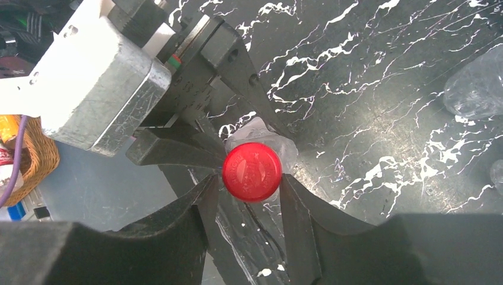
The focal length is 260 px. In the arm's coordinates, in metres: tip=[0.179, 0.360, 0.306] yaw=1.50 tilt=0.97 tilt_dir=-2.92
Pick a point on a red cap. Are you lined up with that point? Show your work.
Red cap: pixel (252, 163)
Spot straight below the gripper: (248, 178)
Gap right in the picture ≈ 0.008 m
Gap up in the picture ≈ 0.009 m
Picture right, in the arm's axes = (cos(yaw), sin(yaw)) = (cos(1.50), sin(1.50)) = (0.071, 0.997)
Picture up, in the arm's axes = (-sin(yaw), cos(yaw)) = (-0.997, 0.071)
Move = gap right · picture right + gap up · picture up = 0.008 · (0.071, 0.997) + 0.009 · (-0.997, 0.071) = (-0.008, 0.009) m
Goal = tip + move = (0.179, 0.360) + (-0.008, 0.009) = (0.171, 0.369) m
Length of the move = √((-0.008)² + 0.009²) = 0.012 m
Lined up (within 0.02 m)? 0.012 < 0.02, so yes
